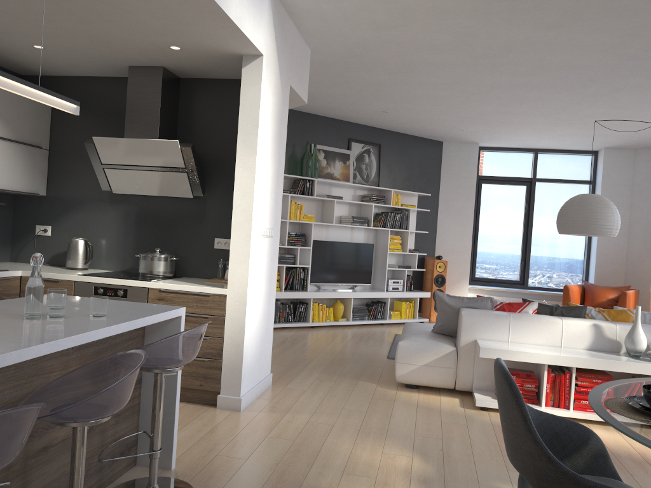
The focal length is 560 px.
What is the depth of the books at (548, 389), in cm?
443.1
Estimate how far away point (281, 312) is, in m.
7.544
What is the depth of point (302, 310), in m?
7.738
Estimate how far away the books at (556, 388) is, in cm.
442.2
